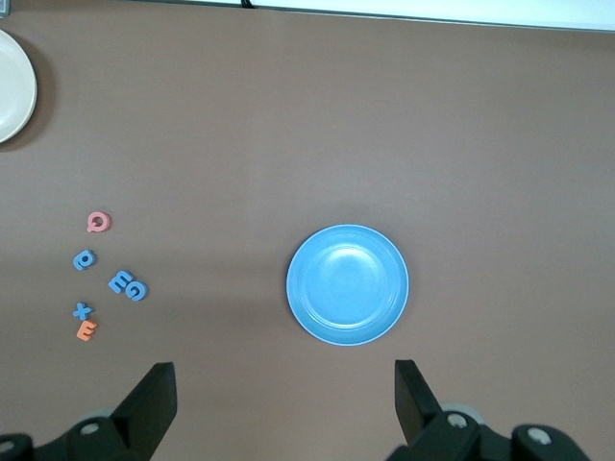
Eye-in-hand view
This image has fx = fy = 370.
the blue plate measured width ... 19.6 centimeters.
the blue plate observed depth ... 61.8 centimeters.
